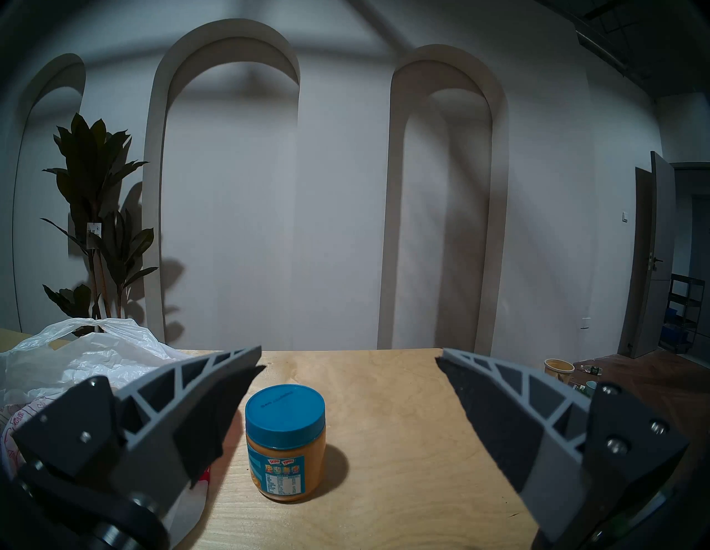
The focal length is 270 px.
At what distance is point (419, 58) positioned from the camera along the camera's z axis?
153.9 cm

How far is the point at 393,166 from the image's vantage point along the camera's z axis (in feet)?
5.465

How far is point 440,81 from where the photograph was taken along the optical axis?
1.644 meters

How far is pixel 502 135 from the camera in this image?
163.2cm

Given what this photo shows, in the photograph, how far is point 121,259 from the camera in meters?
1.221

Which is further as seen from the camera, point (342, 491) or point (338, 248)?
point (338, 248)

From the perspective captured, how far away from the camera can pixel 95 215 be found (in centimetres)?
110.5

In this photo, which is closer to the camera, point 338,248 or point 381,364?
point 381,364

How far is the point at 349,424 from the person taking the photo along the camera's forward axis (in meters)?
0.347

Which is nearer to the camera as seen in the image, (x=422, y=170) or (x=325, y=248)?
(x=325, y=248)

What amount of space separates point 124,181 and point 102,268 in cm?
46.4

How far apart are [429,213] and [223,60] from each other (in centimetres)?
160.1

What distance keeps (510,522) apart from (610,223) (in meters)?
3.094

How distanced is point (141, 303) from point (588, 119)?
3315 mm

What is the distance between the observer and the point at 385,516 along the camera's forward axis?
21.5cm

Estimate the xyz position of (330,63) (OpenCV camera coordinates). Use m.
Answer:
(-0.113, -1.144, 1.337)

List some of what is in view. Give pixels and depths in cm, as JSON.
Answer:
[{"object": "jar", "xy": [286, 438], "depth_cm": 21.1}]

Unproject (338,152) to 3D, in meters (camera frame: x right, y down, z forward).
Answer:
(-0.067, -0.648, 1.411)
